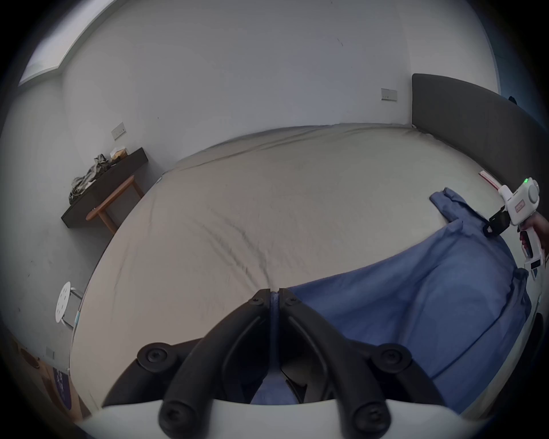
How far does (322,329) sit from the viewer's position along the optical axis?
0.062 m

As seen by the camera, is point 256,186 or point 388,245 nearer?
point 388,245

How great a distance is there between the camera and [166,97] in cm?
75.2

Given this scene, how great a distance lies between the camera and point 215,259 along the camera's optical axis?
1.025 ft

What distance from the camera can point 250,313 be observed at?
79 millimetres

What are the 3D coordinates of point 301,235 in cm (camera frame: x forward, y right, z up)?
(31.8, 5.2, -3.1)

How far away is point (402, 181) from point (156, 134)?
1494 millimetres

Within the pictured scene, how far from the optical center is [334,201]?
375mm

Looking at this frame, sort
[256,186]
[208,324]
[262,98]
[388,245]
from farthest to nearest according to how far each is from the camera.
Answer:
[262,98] → [256,186] → [388,245] → [208,324]

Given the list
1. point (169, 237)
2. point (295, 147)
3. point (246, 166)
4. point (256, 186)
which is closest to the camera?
point (169, 237)

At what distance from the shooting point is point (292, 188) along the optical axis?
1.473 feet

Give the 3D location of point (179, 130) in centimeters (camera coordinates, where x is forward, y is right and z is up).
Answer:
(93.5, -69.4, 65.7)

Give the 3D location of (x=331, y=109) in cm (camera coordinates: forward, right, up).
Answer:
(92.7, 40.2, 78.4)

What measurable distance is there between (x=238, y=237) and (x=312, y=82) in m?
1.103

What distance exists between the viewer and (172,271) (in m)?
0.303

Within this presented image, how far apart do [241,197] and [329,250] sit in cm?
29.3

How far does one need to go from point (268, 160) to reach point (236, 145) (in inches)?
15.57

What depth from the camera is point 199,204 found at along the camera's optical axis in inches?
19.12

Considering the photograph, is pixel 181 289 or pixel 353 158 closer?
pixel 181 289

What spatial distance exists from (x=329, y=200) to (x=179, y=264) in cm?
38.2

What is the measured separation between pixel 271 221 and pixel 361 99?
47.59 inches

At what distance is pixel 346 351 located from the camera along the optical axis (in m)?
0.046

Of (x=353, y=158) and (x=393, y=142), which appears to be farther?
(x=393, y=142)
